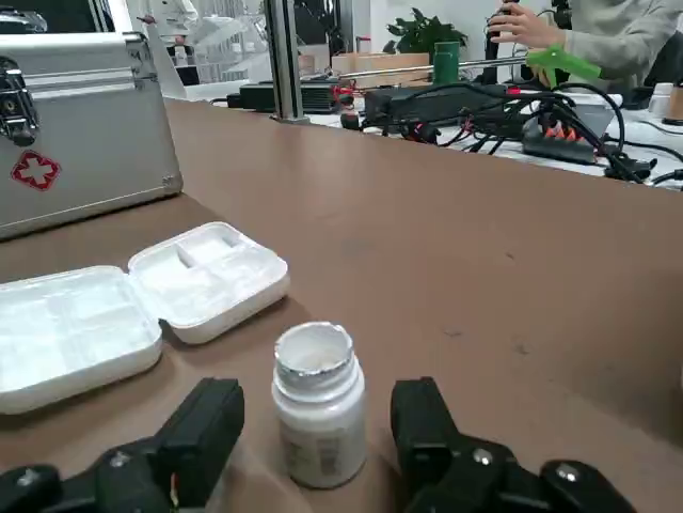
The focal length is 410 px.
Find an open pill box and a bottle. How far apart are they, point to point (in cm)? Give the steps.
Open pill box: pixel (129, 306), depth ~ 23.9 cm
Bottle: pixel (314, 401), depth ~ 13.1 cm
Difference in the image plane ~ 11.7 cm
Depth difference = 23.9 - 13.1 = 10.8 cm
Distance = sqrt(difference in the image plane**2 + depth difference**2) = sqrt(11.7**2 + 10.8**2) = 15.9 cm
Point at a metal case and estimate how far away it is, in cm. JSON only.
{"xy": [79, 123], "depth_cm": 36.3}
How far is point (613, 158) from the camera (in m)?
0.449
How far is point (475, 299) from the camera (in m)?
0.252
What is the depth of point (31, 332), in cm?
21.6
